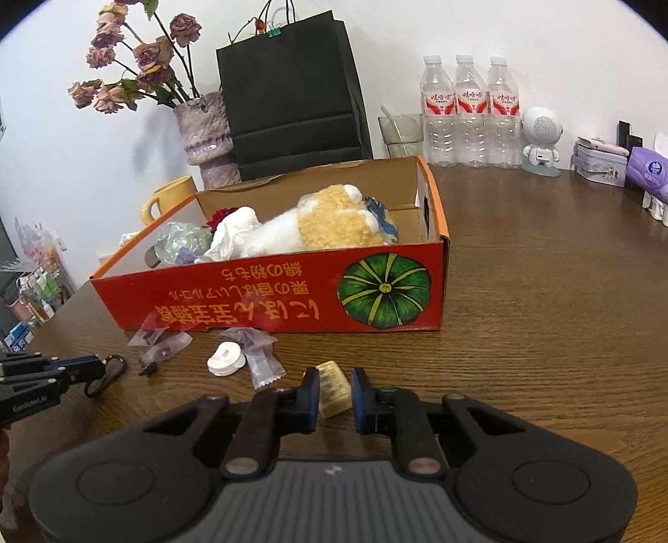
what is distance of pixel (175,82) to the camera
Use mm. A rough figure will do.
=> Estimated at 446 mm.
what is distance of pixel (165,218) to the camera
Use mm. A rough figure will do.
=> Estimated at 358 mm.
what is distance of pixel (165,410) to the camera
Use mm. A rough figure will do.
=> Estimated at 193 mm.
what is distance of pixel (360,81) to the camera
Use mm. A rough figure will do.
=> Estimated at 507 mm.
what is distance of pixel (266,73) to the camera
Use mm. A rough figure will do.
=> Estimated at 444 mm.
